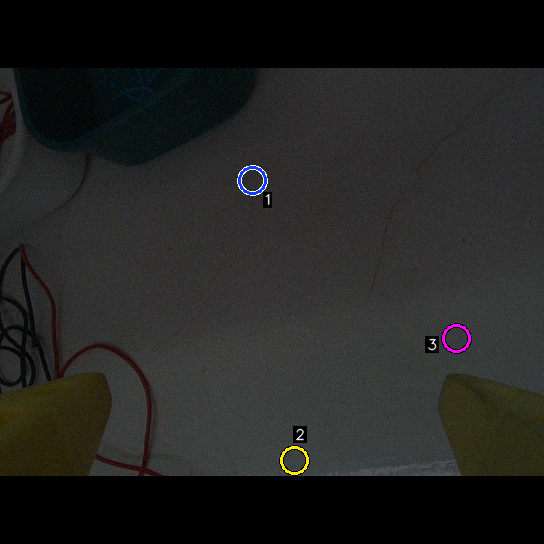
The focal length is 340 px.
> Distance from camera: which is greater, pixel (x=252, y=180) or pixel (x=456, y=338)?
Pixel (x=252, y=180).
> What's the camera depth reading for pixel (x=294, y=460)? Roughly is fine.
21cm.
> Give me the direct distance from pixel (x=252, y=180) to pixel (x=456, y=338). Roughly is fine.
16cm.
